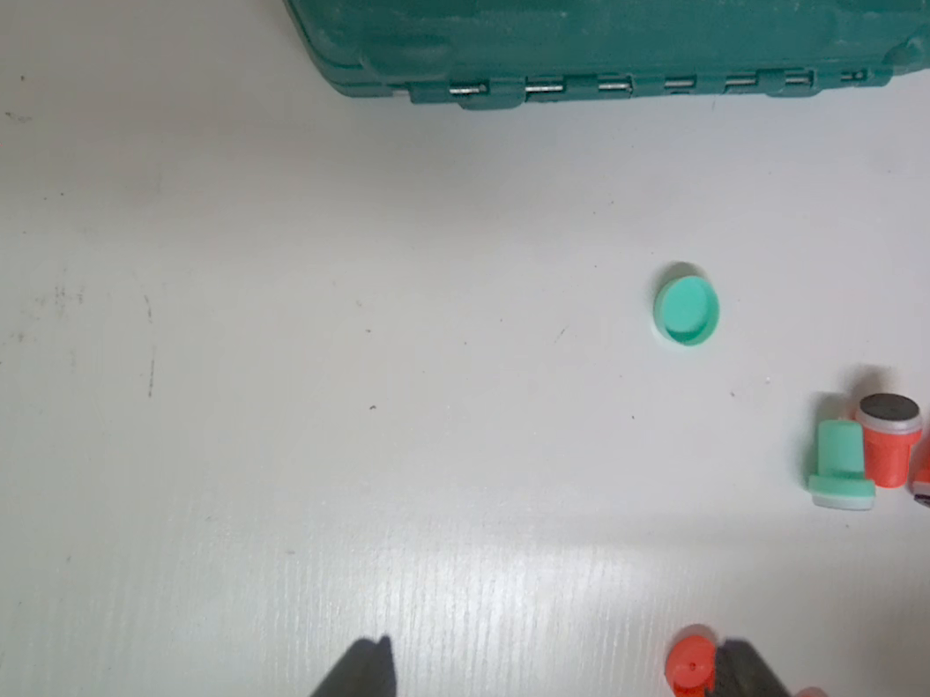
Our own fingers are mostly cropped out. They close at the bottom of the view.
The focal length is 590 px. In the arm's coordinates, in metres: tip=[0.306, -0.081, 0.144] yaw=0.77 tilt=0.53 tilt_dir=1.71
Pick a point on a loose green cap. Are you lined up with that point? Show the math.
Loose green cap: pixel (687, 310)
Where the gripper would land: (439, 464)
Offset right in the picture ≈ 0.100 m
Offset up in the picture ≈ 0.052 m
Picture right, in the arm's axes = (cos(yaw), sin(yaw)) = (cos(0.77), sin(0.77)) = (0.718, 0.696)
Picture up, in the arm's axes = (-sin(yaw), cos(yaw)) = (-0.696, 0.718)
Move = offset right × picture right + offset up × picture up = 0.100 × (0.718, 0.696) + 0.052 × (-0.696, 0.718) = (0.036, 0.107) m
New position = tip + move = (0.306, -0.081) + (0.036, 0.107) = (0.342, 0.026) m
Distance to move = √(0.036² + 0.107²) = 0.113 m
Lined up (within 0.02 m)? 0.113 ≥ 0.02, so no
